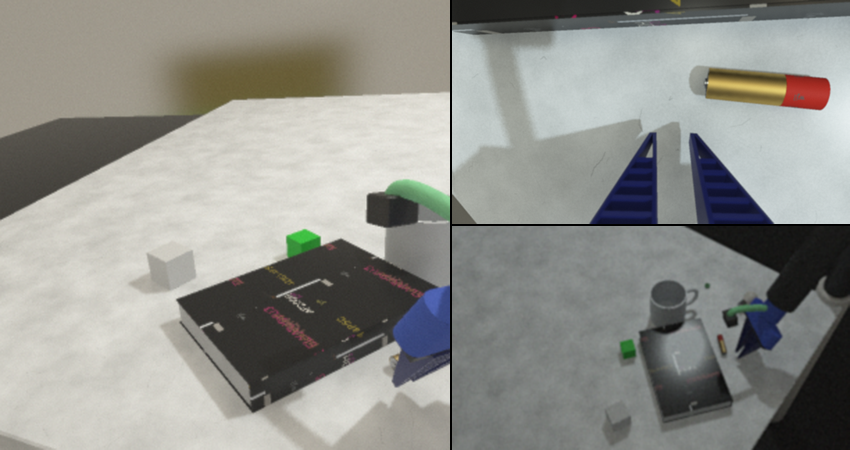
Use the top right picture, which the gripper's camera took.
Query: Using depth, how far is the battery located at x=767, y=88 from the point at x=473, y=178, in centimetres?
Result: approximately 17.2 centimetres
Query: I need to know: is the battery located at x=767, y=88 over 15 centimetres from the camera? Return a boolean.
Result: false
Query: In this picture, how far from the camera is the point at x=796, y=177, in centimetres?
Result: approximately 13.3 centimetres
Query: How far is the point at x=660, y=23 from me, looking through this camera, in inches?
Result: approximately 5.1 inches
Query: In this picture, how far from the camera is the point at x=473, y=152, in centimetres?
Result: approximately 16.2 centimetres
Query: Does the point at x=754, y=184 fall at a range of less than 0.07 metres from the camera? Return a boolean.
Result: false
